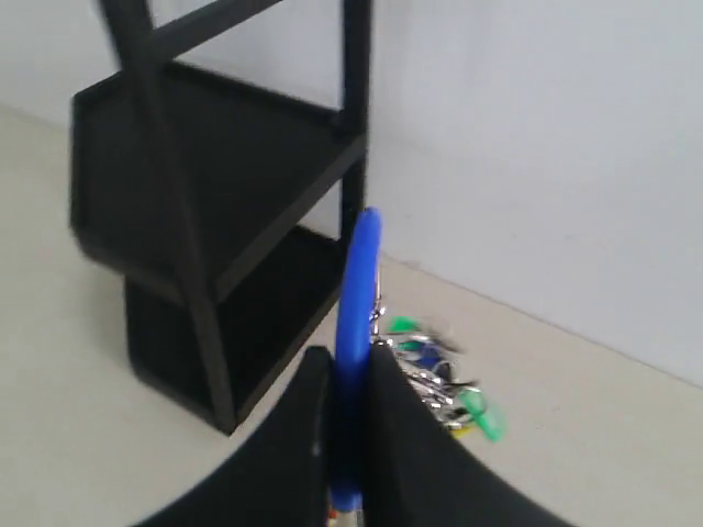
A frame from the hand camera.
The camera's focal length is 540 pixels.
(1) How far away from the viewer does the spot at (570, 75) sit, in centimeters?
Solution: 38.3
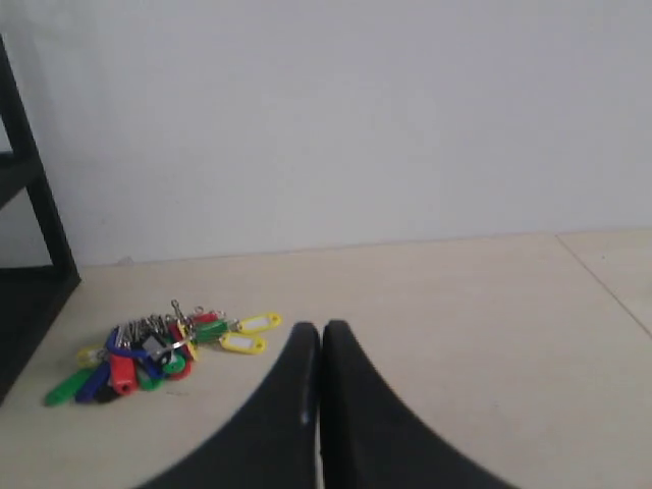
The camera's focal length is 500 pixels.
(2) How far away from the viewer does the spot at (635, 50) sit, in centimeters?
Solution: 58.7
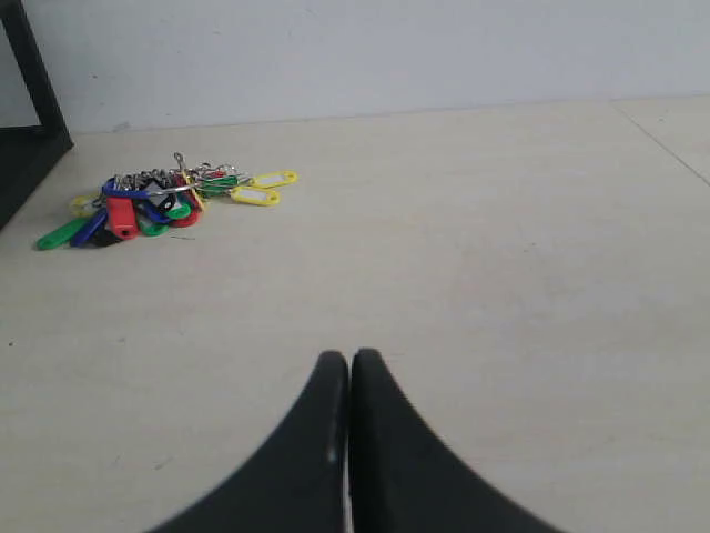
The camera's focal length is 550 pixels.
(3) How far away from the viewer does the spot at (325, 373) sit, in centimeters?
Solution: 10.3
